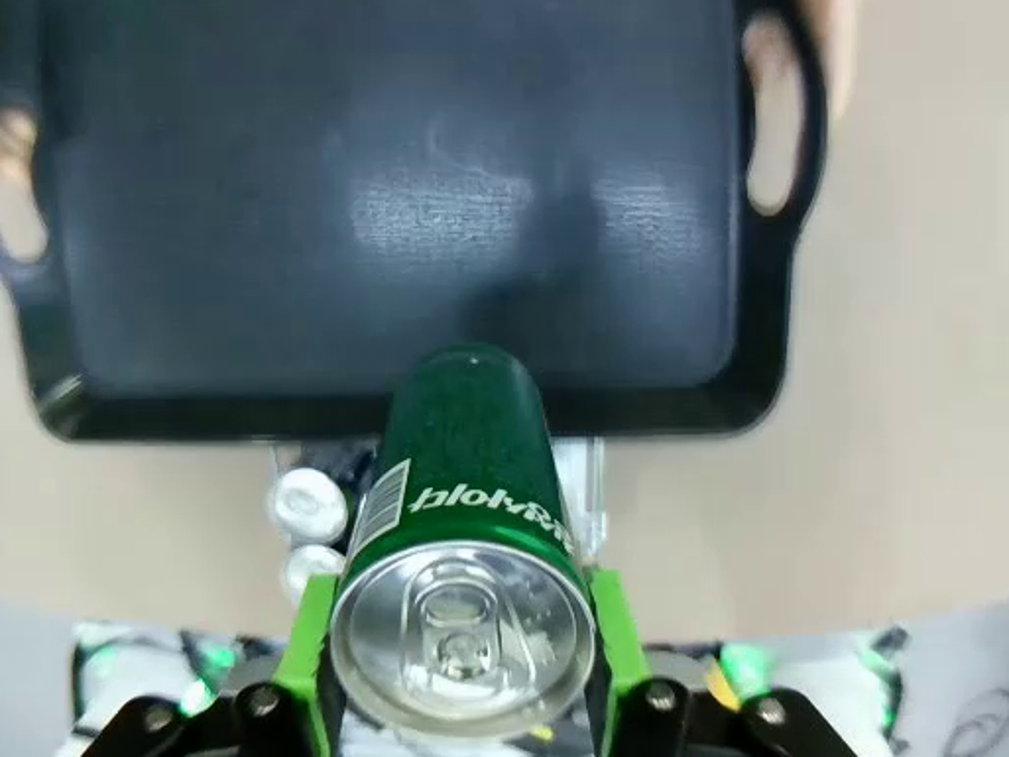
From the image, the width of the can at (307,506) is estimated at 5.3 centimeters.
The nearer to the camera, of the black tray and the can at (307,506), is the black tray.
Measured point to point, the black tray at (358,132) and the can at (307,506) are 23.2 centimeters apart.
